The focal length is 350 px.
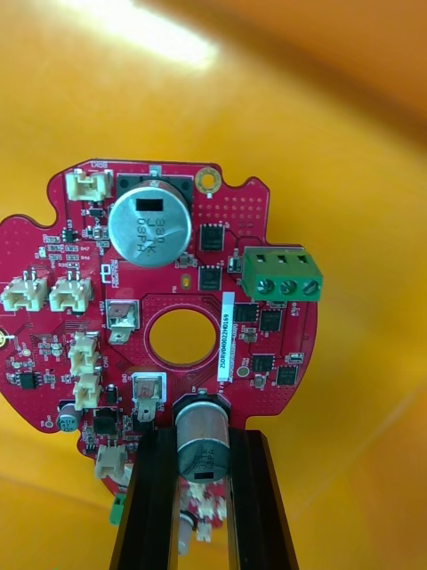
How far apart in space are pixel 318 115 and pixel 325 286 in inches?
2.68

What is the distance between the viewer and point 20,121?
127 mm

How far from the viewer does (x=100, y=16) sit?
11.3cm

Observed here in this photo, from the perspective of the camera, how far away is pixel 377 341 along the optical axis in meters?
0.16

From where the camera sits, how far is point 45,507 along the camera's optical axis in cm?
21.2

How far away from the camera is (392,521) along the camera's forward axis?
0.16 m

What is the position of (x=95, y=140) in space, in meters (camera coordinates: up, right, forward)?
(0.050, -0.041, 0.129)

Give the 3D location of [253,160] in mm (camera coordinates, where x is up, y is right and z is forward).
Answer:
(43, 18, 130)

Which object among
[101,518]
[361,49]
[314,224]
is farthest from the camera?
[101,518]

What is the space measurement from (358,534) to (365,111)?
19.5cm

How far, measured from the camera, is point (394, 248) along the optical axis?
0.466 feet

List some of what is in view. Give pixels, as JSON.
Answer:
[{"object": "red circuit board", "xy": [240, 222]}]

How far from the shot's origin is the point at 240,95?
4.77 inches

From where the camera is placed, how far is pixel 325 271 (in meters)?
0.15

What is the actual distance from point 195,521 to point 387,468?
0.11m

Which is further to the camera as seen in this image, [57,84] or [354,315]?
[354,315]

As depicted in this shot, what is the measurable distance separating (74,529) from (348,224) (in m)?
0.23

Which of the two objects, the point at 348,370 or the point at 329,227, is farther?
the point at 348,370
